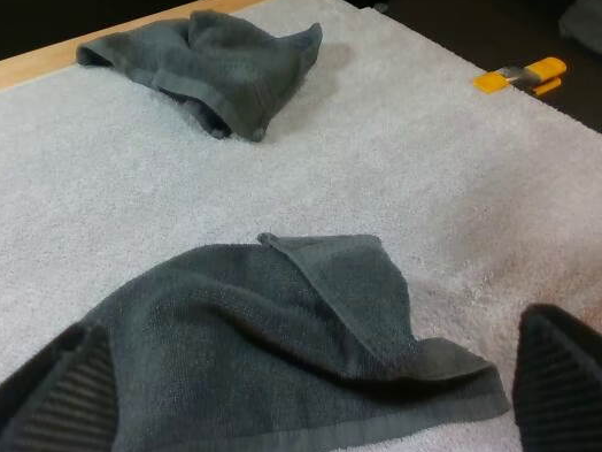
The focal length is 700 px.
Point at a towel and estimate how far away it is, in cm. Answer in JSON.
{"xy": [233, 74], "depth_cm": 65.4}
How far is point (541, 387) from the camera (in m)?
0.093
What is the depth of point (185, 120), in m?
0.671
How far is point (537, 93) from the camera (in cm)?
81.9
